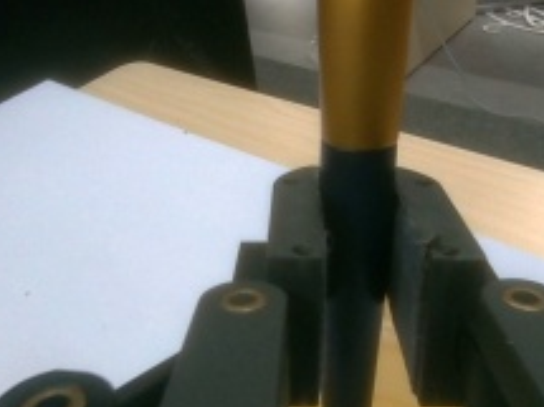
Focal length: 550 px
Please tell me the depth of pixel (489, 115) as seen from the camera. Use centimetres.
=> About 149.2 centimeters
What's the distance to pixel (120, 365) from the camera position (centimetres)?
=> About 26.9 centimeters
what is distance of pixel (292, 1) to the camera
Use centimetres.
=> About 222.4 centimeters
